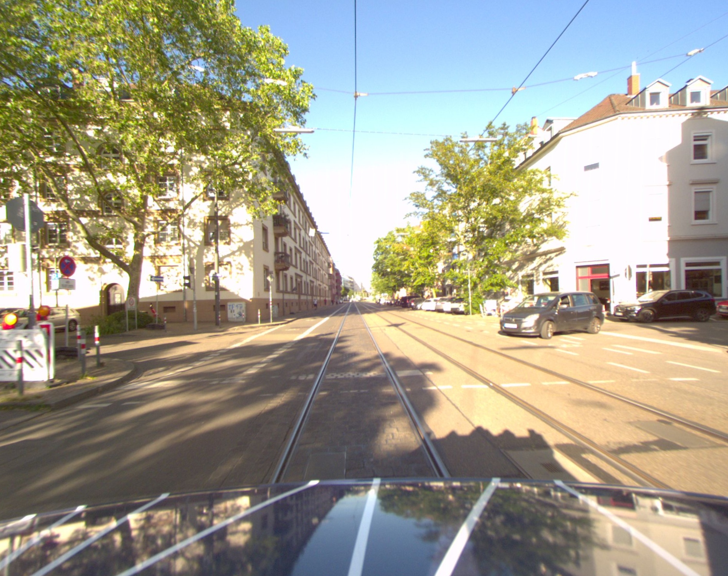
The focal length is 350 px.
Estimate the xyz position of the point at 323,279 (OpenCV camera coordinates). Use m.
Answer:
(-8.87, -1.79, 78.06)

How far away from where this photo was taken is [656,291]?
22.4 m

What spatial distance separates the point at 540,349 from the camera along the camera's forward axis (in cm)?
1019

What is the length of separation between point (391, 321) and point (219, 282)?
1223 cm

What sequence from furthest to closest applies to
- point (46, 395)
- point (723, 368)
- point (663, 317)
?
1. point (663, 317)
2. point (723, 368)
3. point (46, 395)

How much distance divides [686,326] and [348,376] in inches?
645

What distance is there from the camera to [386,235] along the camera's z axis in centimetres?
5759

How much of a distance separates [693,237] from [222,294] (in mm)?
30018

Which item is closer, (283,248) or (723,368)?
(723,368)

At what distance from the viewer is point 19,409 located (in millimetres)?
5753

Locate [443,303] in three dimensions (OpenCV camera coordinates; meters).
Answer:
(7.54, 1.55, 33.15)

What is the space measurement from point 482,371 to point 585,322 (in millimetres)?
7156

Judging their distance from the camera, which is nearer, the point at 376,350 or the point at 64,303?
the point at 376,350

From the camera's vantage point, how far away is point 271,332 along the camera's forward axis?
18.4m

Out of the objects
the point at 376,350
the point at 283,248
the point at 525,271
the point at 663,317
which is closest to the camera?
the point at 376,350

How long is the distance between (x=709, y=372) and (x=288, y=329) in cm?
1765

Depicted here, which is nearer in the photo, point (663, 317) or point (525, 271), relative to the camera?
point (663, 317)

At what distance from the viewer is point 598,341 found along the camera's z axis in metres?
11.7

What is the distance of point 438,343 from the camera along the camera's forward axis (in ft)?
41.2

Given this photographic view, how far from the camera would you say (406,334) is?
626 inches

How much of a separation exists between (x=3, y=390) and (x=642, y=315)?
22919 mm

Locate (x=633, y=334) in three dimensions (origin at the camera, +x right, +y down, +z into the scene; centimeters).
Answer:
(1043, 180, 1322)

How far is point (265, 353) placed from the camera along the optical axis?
1134 cm
